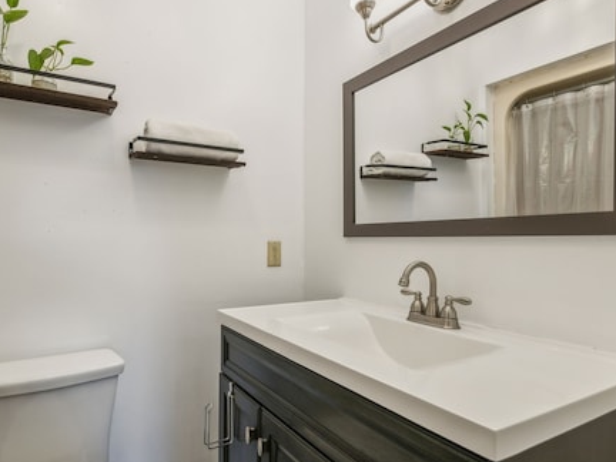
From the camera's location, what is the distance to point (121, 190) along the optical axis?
4.66 ft

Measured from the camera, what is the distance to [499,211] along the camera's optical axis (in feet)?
3.67

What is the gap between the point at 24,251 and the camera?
1.23 meters

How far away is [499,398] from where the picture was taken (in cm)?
64

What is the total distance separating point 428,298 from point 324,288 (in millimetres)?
610

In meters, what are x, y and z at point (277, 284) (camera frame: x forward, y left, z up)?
(1.82, 0.15, -0.25)

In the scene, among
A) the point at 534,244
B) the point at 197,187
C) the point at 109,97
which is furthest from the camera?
the point at 197,187

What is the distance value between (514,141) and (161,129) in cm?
108

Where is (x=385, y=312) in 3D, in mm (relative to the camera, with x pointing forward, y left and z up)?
(1361, -253, -280)

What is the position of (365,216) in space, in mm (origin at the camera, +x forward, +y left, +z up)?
(1551, -209, 53)

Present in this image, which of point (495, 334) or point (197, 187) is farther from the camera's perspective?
point (197, 187)

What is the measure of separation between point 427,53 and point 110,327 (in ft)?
4.69

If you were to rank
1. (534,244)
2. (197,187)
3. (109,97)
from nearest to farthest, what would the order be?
1. (534,244)
2. (109,97)
3. (197,187)

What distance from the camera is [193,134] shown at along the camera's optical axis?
142cm

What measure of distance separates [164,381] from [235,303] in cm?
43

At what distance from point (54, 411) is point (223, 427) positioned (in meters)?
0.52

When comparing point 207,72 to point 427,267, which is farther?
point 207,72

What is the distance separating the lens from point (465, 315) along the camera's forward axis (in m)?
1.20

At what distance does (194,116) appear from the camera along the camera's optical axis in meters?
1.60

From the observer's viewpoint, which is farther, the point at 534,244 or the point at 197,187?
the point at 197,187

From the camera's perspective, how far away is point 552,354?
3.00 ft

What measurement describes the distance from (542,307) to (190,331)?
121 cm

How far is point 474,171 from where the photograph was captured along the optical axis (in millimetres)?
1191
